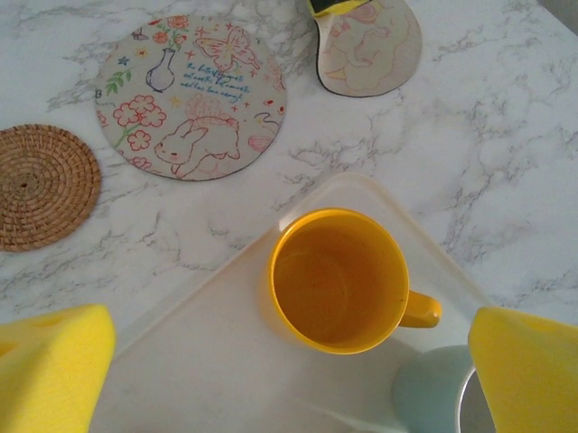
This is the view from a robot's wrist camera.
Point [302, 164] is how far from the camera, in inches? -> 12.9 in
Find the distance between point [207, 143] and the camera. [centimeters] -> 31.6 cm
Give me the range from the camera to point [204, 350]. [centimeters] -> 26.1 cm
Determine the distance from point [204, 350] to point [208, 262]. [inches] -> 2.6 in
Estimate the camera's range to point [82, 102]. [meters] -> 0.311 m
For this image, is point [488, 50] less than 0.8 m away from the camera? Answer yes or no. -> yes
